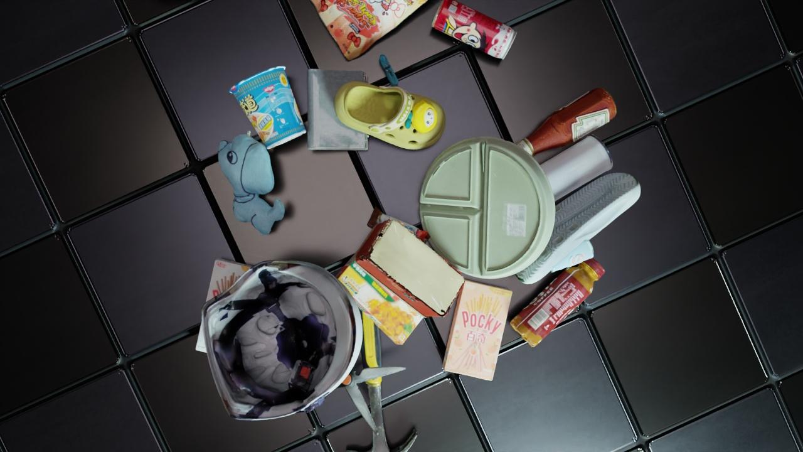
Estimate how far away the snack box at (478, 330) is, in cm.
97.5
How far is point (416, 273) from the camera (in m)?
0.877
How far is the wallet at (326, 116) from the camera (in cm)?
95.5
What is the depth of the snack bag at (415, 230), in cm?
96.3
